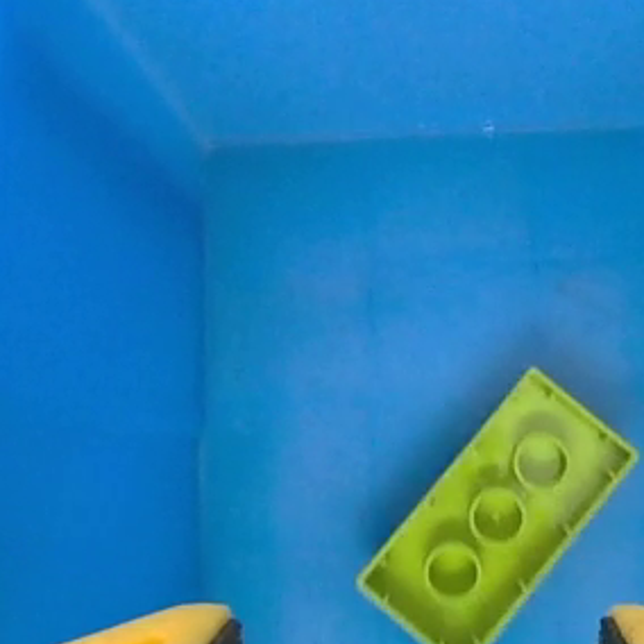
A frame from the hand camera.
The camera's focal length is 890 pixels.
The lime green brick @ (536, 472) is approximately 0.031 m in width.
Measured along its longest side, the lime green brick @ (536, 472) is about 0.064 m.
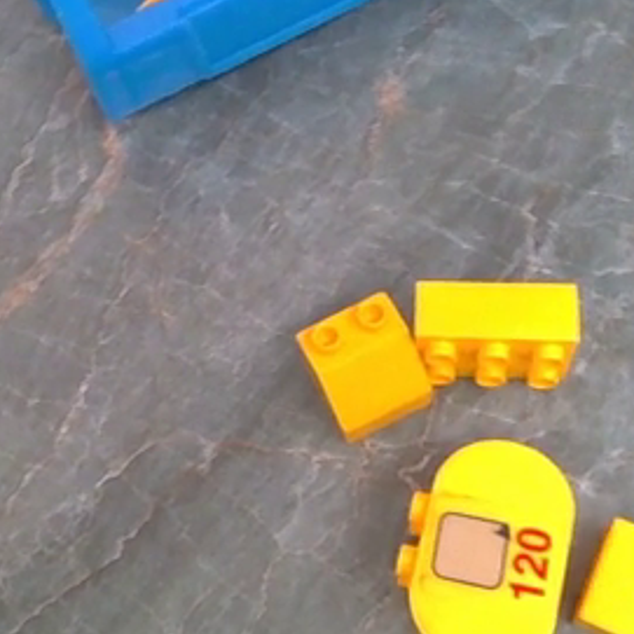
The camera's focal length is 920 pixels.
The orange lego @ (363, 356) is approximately 0.031 m in width.
